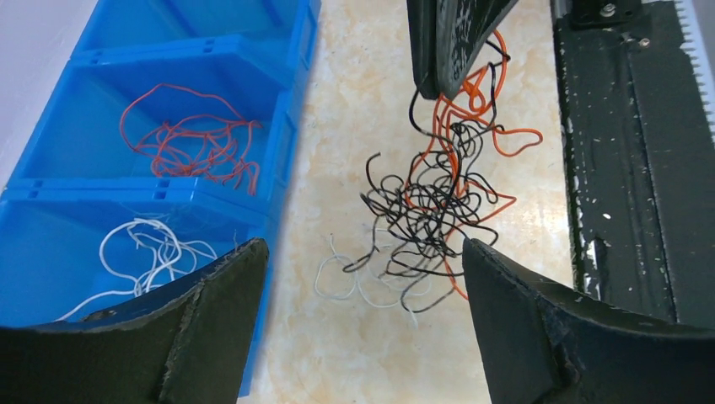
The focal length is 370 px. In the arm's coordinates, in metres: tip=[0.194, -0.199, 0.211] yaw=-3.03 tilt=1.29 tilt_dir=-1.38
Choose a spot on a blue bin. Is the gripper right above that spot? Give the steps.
Blue bin: pixel (77, 156)
Going straight down, the gripper lands at: (424, 308)
Offset right in the image ≈ -0.345 m
Offset up in the image ≈ 0.156 m
Image right, in the arm's axes = (cos(yaw), sin(yaw)) = (cos(-3.03), sin(-3.03)) = (-0.994, -0.111)
Image up, in the arm's axes = (-sin(yaw), cos(yaw)) = (0.111, -0.994)
Move = offset right × image right + offset up × image up = -0.345 × (-0.994, -0.111) + 0.156 × (0.111, -0.994) = (0.360, -0.117) m
Goal = tip + move = (0.194, -0.199) + (0.360, -0.117) = (0.554, -0.316) m
Length of the move = √(0.360² + (-0.117)²) = 0.379 m
Lined up (within 0.02 m)? 0.379 ≥ 0.02, so no
